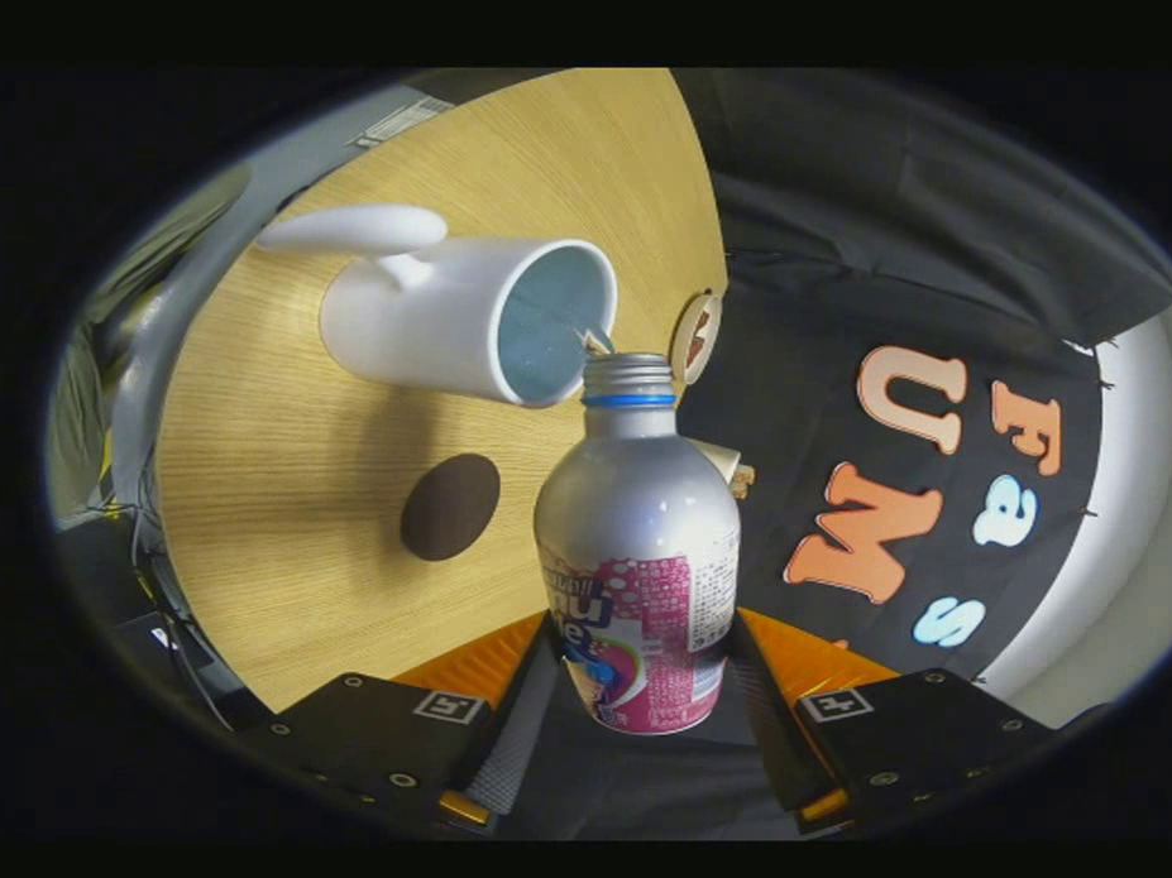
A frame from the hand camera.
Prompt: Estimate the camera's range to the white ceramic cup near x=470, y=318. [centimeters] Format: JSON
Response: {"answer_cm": 11.5}

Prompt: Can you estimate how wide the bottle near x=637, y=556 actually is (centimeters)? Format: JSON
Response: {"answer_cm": 6.2}

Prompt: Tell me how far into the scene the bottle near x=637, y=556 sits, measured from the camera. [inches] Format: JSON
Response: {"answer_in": 4.2}

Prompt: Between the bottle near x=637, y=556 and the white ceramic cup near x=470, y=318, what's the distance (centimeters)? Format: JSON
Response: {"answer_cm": 9.8}

